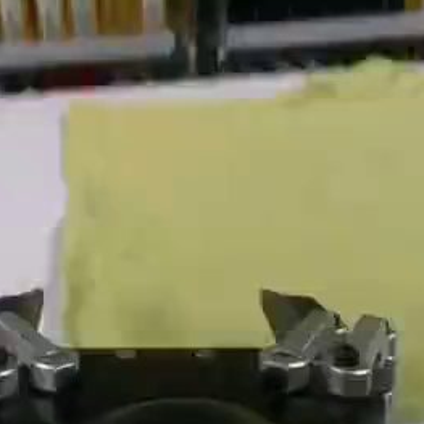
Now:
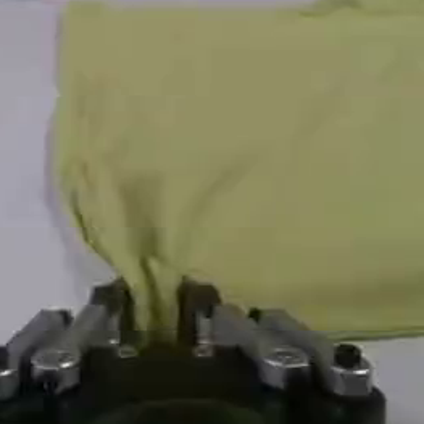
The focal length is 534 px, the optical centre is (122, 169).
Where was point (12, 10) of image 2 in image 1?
[16, 110]
